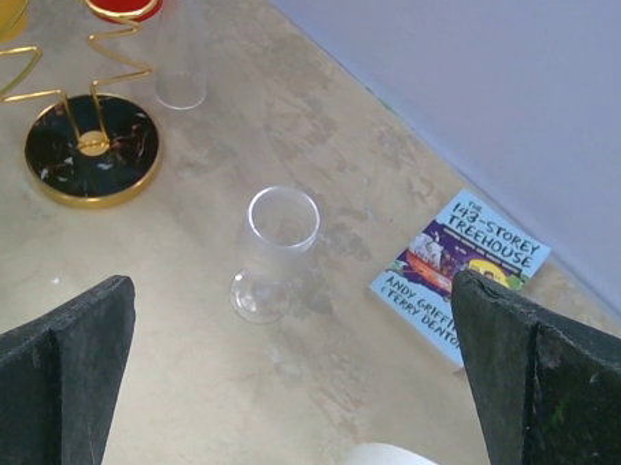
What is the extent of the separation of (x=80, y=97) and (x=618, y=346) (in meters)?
0.674

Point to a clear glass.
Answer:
[279,245]

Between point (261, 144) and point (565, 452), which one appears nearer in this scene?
point (565, 452)

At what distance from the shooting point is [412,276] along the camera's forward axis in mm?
617

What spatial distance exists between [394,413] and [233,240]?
0.843 ft

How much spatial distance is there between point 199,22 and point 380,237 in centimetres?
32.3

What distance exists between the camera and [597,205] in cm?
61.6

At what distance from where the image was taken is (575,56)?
0.541m

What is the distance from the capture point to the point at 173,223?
614 mm

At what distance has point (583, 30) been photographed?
522 millimetres

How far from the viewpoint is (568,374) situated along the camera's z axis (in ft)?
0.290

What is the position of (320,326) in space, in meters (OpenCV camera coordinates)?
(0.011, 0.102, 0.589)

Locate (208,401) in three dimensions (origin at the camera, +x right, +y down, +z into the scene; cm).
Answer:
(-10.1, 16.7, 53.2)

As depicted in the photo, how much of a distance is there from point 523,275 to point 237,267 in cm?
33.3

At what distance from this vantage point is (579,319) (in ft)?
2.139

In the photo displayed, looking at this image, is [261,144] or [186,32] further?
[261,144]

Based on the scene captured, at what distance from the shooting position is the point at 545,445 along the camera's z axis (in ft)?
0.319

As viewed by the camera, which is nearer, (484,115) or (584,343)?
(584,343)
